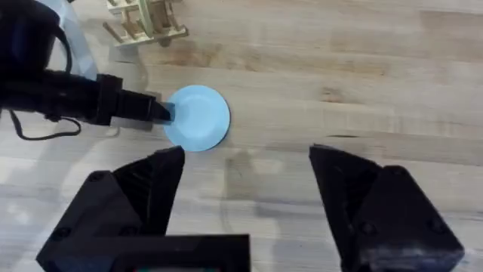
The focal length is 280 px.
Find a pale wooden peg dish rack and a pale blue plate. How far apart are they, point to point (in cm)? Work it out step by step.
Pale wooden peg dish rack: at (149, 25), depth ≈ 41.4 cm
Pale blue plate: at (197, 131), depth ≈ 47.0 cm
Difference across the image ≈ 17.0 cm
Depth difference = 47.0 − 41.4 = 5.6 cm
Straight-line distance = √(difference across the image² + depth difference²) = √(17.0² + 5.6²) = 17.9 cm
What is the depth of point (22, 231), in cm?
45.8
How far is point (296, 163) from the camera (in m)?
0.470
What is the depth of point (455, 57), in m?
0.490
